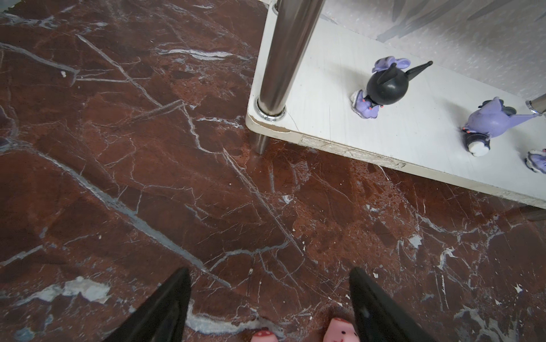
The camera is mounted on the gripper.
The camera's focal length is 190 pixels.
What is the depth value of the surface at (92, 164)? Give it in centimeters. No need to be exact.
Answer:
about 18 centimeters
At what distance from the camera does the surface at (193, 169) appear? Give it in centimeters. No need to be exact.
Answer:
about 21 centimeters
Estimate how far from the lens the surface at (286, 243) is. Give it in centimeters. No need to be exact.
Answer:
about 20 centimeters
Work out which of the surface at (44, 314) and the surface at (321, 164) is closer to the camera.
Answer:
the surface at (44, 314)
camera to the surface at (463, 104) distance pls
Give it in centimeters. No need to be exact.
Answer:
about 28 centimeters
